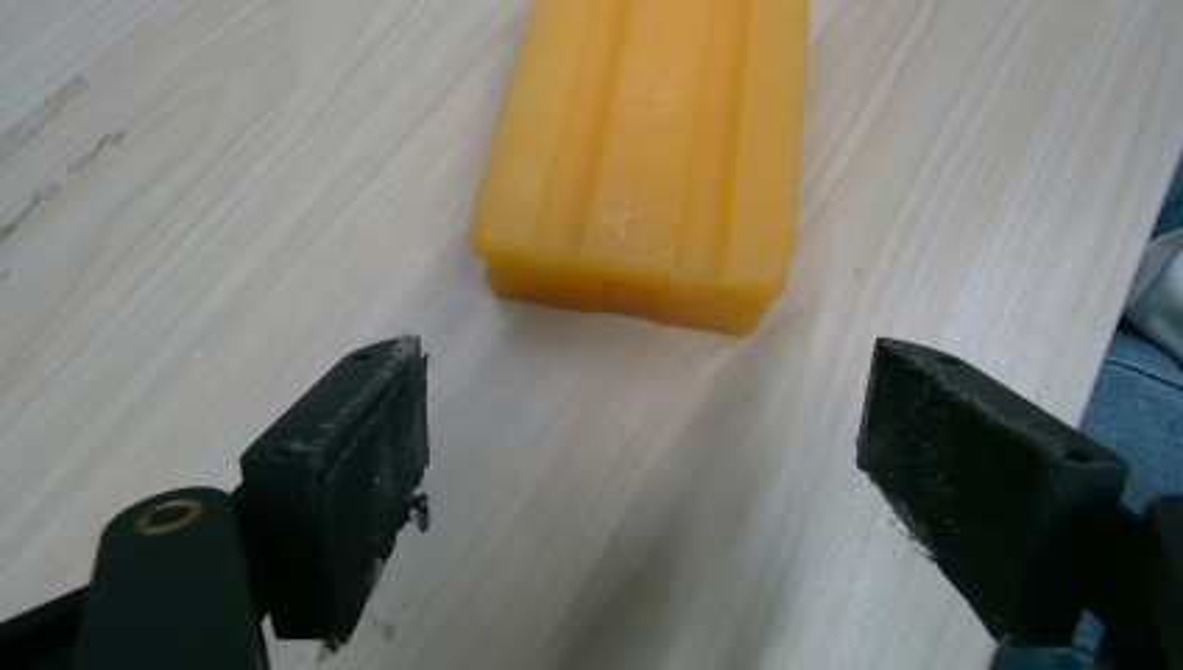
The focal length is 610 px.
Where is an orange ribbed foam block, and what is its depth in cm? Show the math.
Position in the image: (634, 216)
Edges: (495, 142), (798, 169)
Apparent size = √((798 − 495)² + (169 − 142)²) = 304 px
Physical size ≈ 7.0 cm
Depth = focal length × physical size ÷ apparent size = 610 × 7.0 ÷ 304 = 14.0 cm
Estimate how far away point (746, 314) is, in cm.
14.0
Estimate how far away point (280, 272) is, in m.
0.164
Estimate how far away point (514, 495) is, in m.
0.143
